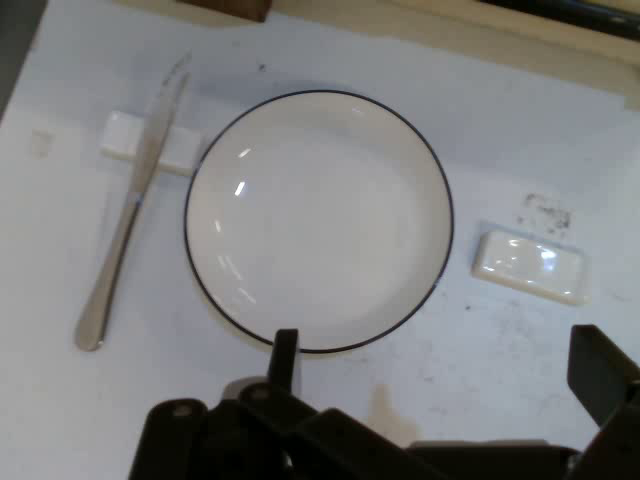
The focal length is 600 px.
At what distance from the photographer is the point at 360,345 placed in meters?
0.405

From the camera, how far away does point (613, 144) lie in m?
0.440

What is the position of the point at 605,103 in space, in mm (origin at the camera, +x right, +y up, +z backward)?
(208, 100, -447)

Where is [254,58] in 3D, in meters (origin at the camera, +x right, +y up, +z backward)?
(-0.051, 0.140, -0.469)

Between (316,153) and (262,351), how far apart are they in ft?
0.487

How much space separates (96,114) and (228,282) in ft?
0.566

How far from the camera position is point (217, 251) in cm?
42.3

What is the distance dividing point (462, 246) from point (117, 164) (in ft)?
0.862

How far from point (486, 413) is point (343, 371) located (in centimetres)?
9.9

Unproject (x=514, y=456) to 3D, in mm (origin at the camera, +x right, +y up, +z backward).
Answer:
(33, -37, -103)

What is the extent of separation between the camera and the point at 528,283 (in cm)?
42.2

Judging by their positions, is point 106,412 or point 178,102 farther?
point 178,102

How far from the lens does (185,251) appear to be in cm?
44.2

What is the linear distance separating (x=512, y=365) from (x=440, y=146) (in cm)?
16.4

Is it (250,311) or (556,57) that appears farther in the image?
(556,57)

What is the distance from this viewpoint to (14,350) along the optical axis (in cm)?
43.7

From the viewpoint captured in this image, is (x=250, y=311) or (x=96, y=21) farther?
(x=96, y=21)

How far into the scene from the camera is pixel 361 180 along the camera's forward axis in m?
0.442

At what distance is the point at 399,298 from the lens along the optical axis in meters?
0.422

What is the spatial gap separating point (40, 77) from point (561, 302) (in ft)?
1.395

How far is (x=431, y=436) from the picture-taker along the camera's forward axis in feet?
1.341
